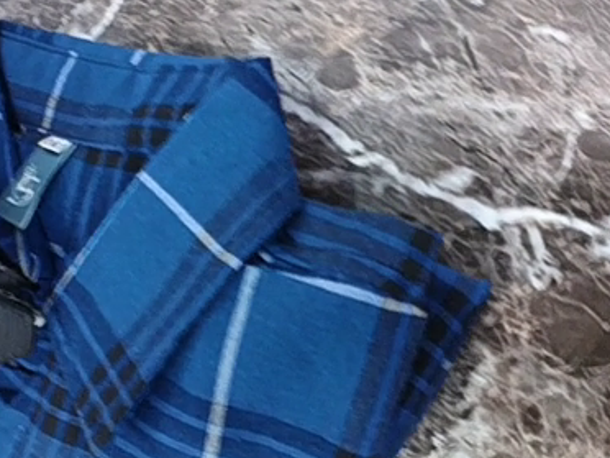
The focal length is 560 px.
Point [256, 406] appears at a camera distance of 154 mm.
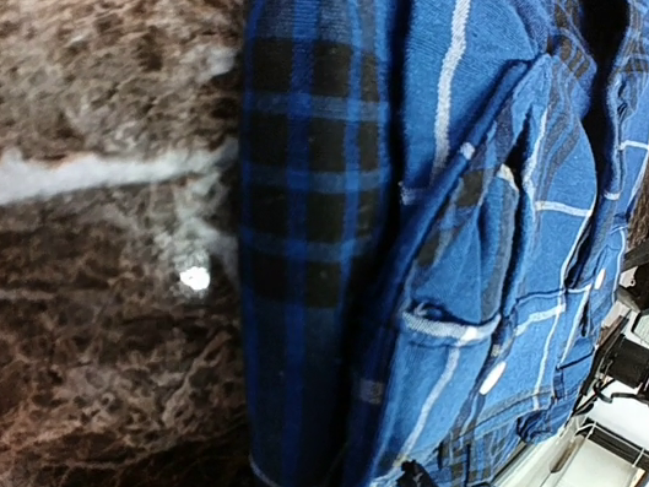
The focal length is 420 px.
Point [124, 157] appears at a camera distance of 52 mm.
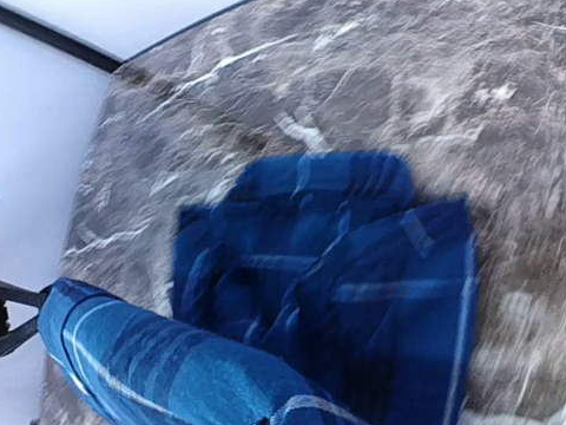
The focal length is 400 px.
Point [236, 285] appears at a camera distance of 319 mm.
